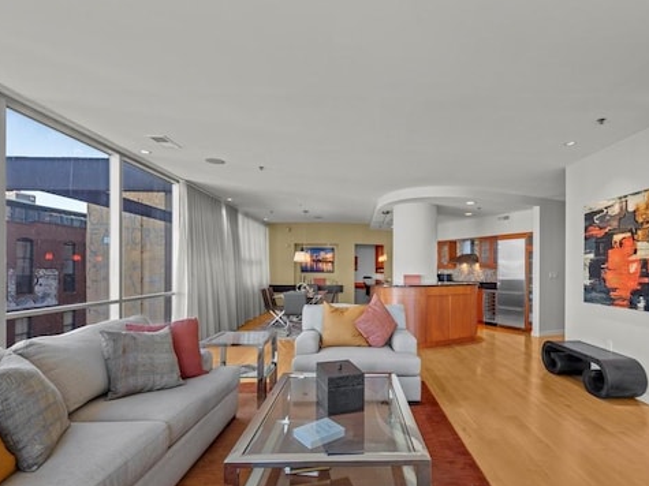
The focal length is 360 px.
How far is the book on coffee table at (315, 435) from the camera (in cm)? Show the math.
Endpoints: (297, 441), (341, 425)
Physical size ≈ 24.1 cm
Size in the image = sqrt((341 - 297)^2 + (441 - 425)^2) = 47 px
Distance = focal length * physical size / size in the image = 360 * 24.1 / 47 = 184.6 cm
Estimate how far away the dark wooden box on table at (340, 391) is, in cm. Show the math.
Endpoints: (340, 360), (340, 415)
Physical size ≈ 33.4 cm
Size in the image = 415 - 360 = 55 px
Distance = focal length * physical size / size in the image = 360 * 33.4 / 55 = 218.6 cm
